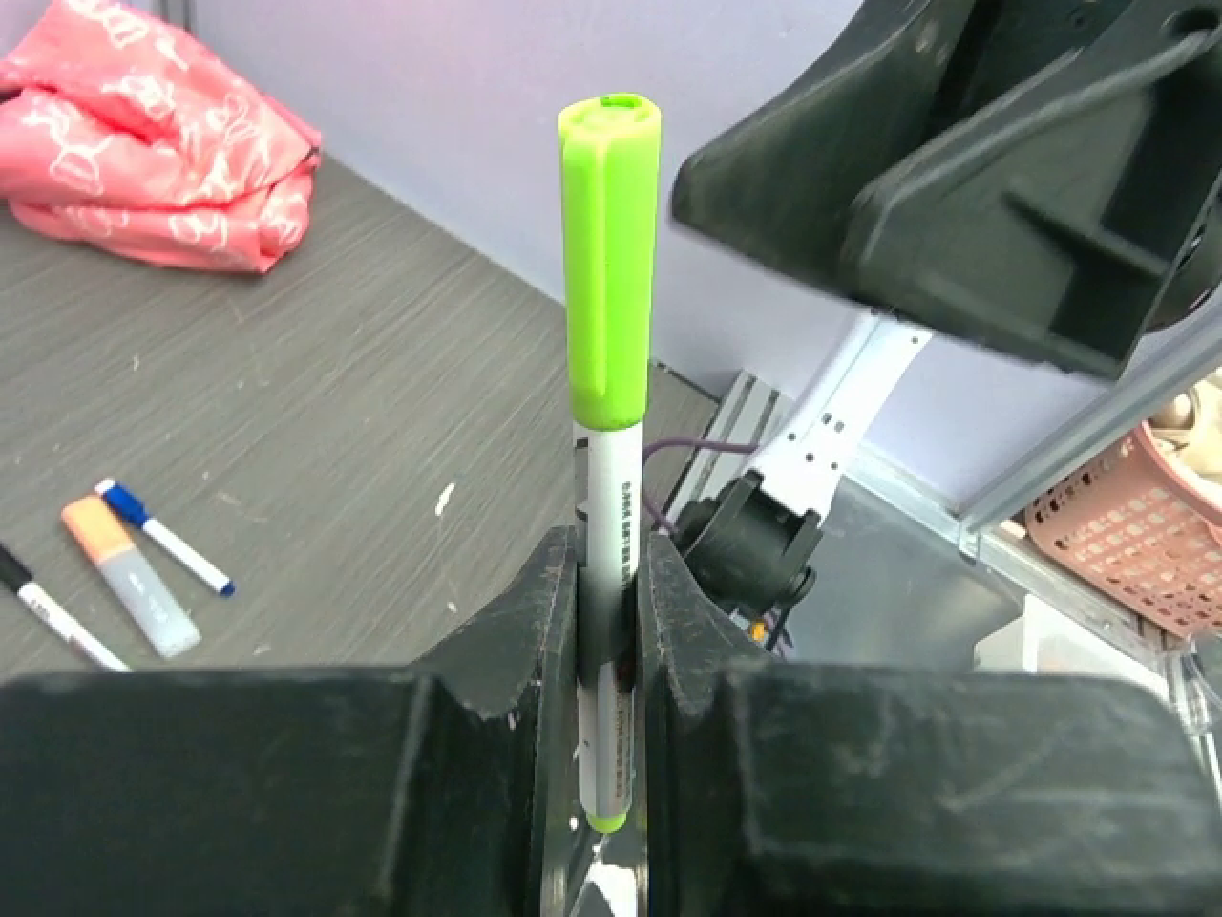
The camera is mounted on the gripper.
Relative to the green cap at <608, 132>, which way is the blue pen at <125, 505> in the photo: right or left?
Left
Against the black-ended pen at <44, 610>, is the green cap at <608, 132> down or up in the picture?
Up
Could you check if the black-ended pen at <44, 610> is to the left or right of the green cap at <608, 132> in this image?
Left
